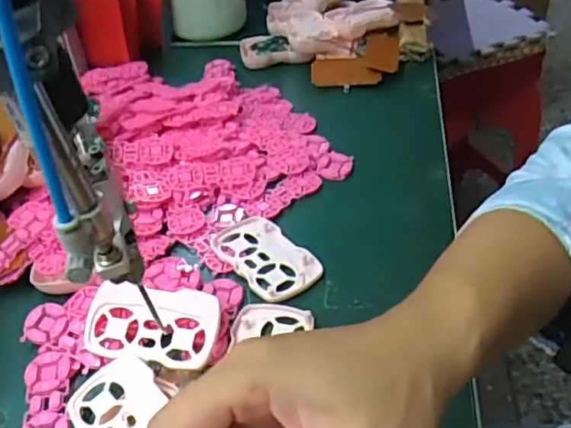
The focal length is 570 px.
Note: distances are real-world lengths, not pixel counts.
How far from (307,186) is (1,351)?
0.924 feet

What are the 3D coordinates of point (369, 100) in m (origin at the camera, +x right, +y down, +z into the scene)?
(0.088, -0.117, 0.630)

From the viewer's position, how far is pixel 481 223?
288mm

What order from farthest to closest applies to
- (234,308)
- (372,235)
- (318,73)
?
(318,73), (372,235), (234,308)

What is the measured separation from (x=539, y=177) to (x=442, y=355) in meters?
0.14

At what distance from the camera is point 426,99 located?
63.0 cm

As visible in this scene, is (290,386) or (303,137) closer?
(290,386)

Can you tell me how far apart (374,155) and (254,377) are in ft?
1.27

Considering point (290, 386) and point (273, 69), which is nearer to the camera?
point (290, 386)

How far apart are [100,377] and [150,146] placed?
9.68 inches

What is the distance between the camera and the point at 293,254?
1.456 feet

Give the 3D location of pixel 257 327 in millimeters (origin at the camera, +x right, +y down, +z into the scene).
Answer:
(-20, 81, 393)

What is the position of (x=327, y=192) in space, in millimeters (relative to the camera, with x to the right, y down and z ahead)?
(36, -17, 514)

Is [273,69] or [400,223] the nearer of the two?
[400,223]

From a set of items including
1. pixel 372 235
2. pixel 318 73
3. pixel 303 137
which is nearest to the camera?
pixel 372 235

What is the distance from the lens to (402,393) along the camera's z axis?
0.625 feet

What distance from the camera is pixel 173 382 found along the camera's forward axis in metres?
0.36

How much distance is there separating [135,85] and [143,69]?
41mm

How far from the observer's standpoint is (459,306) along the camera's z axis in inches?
8.96

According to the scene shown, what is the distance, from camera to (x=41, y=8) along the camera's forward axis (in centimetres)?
17.2

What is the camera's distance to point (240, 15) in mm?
767

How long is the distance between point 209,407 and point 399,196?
35.9cm

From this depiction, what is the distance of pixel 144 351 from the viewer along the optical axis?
1.194 ft
